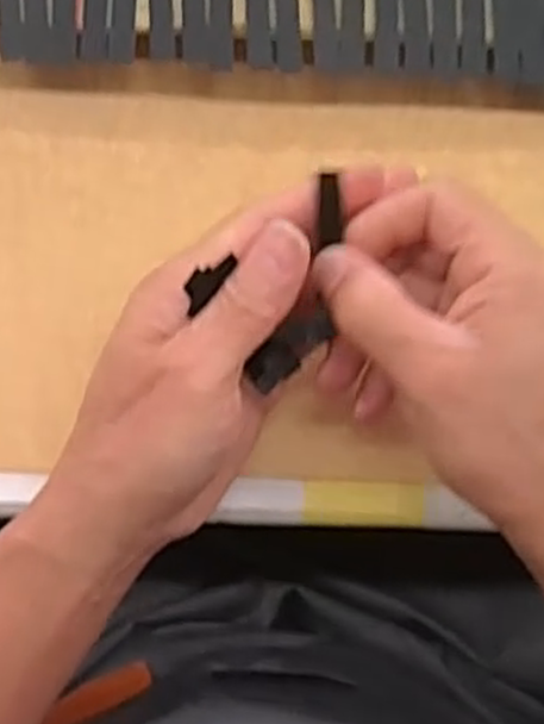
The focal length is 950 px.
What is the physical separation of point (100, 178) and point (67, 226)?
24mm

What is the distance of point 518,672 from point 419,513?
0.167 metres

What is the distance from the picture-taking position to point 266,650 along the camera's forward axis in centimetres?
48.0

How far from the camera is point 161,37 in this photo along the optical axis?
35.6 cm

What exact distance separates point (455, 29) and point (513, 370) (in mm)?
157

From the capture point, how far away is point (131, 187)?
14.66 inches

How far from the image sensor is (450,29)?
0.366 m

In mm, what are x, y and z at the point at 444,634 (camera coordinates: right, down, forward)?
(89, 141, 497)

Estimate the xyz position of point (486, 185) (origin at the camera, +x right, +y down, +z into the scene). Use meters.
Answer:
(0.086, -0.071, 0.383)

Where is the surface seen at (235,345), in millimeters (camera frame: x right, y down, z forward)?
(-12, -5, 294)

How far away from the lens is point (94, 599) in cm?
32.0

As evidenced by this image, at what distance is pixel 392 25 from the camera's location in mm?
364

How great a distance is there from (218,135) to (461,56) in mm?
99

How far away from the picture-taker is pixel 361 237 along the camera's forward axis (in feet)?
1.024

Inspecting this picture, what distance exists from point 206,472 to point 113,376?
43 millimetres

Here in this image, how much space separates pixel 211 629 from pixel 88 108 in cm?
28.1

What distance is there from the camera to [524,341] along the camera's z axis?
0.920 feet

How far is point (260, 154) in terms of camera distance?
376mm
